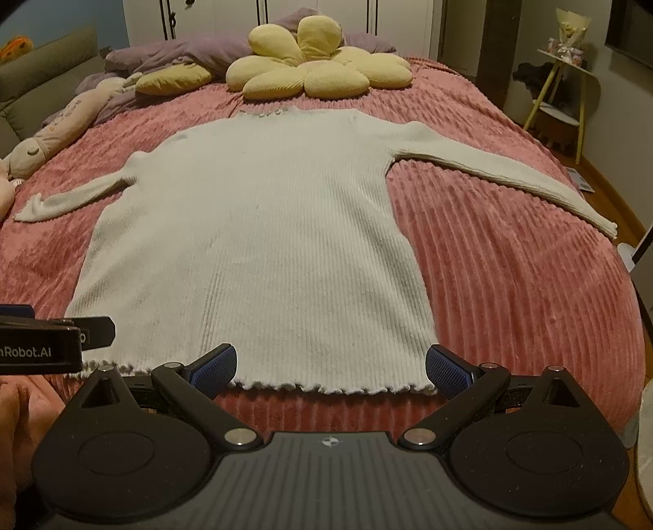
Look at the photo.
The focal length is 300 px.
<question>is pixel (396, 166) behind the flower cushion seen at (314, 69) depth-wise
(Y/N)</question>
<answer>N</answer>
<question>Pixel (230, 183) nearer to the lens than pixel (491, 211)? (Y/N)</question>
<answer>N</answer>
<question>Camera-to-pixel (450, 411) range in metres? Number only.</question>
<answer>0.065</answer>
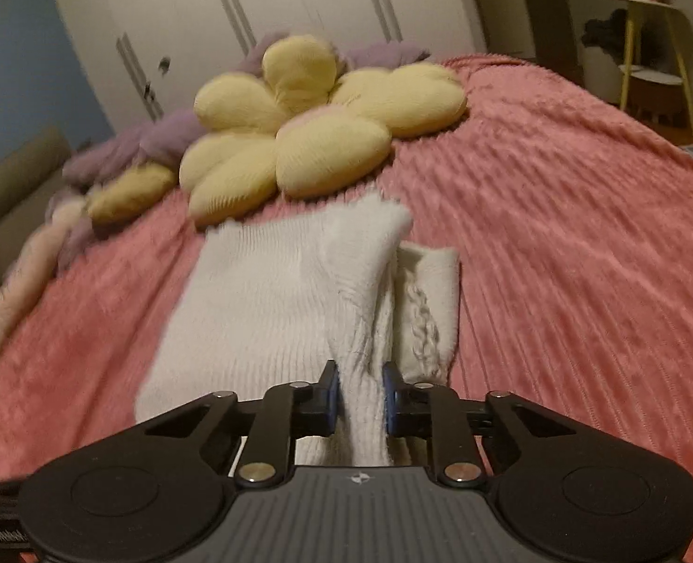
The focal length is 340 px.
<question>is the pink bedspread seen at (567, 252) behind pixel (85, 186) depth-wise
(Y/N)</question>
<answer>N</answer>
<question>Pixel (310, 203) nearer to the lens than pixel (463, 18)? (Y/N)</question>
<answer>Y</answer>
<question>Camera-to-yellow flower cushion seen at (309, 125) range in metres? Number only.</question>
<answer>0.453</answer>
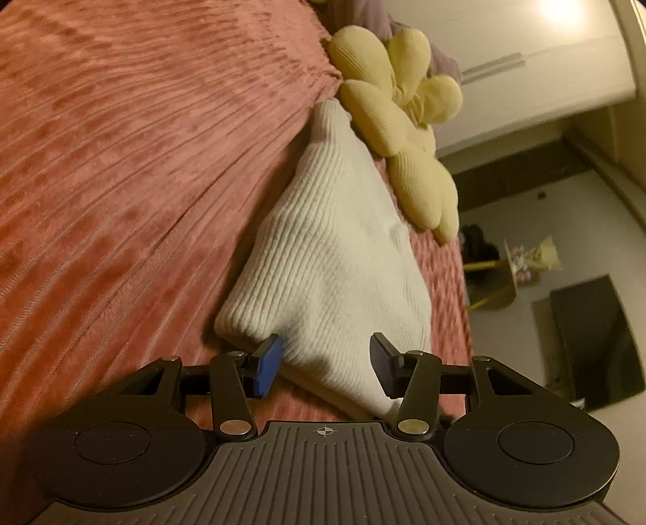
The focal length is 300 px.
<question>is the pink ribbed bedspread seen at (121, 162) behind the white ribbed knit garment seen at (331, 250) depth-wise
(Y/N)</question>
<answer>N</answer>
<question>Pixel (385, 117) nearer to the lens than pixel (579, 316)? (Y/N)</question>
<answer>Y</answer>
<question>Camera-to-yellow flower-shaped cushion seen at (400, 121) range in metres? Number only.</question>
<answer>0.487</answer>
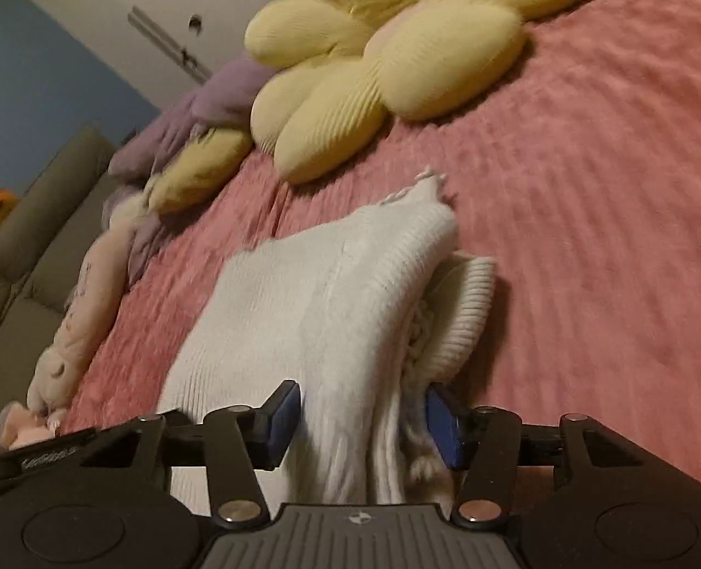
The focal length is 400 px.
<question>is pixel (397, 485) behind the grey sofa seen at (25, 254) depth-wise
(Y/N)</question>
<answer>N</answer>
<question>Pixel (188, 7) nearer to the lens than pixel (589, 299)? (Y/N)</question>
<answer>N</answer>
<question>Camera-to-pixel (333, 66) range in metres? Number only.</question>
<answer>0.512</answer>
